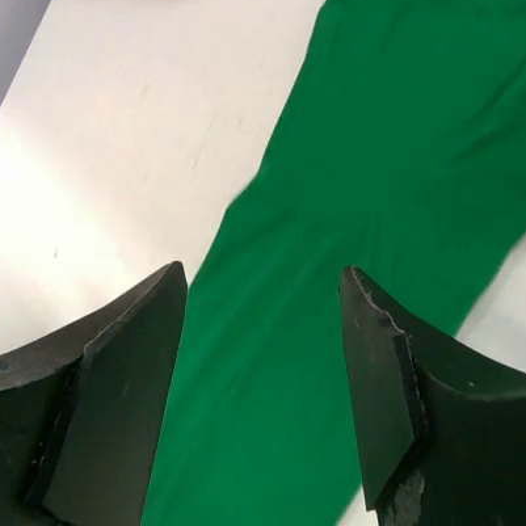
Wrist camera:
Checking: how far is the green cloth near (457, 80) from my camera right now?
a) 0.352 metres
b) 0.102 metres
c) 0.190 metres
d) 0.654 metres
a) 0.352 metres

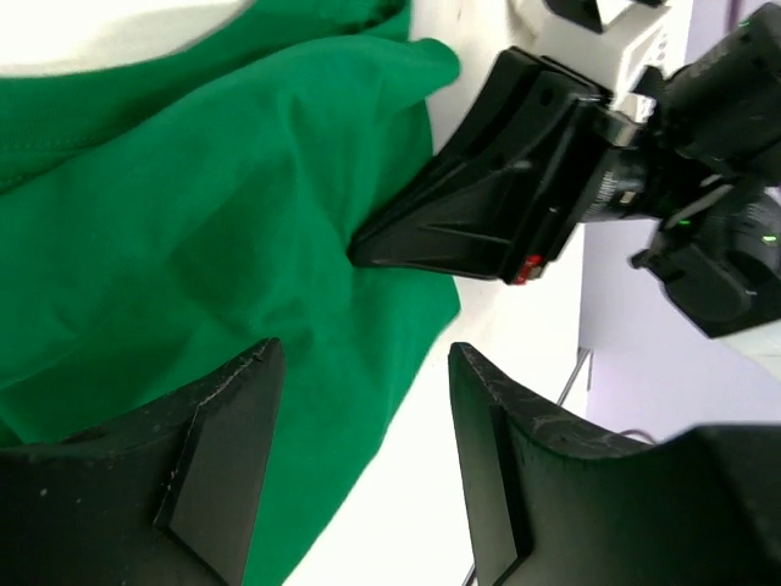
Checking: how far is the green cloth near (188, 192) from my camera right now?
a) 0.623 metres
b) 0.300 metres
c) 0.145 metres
c) 0.145 metres

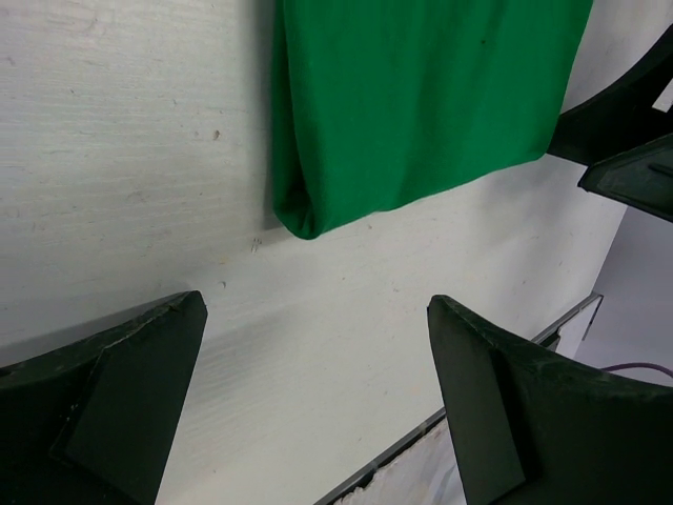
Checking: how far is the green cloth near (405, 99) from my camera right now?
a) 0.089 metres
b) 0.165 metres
b) 0.165 metres

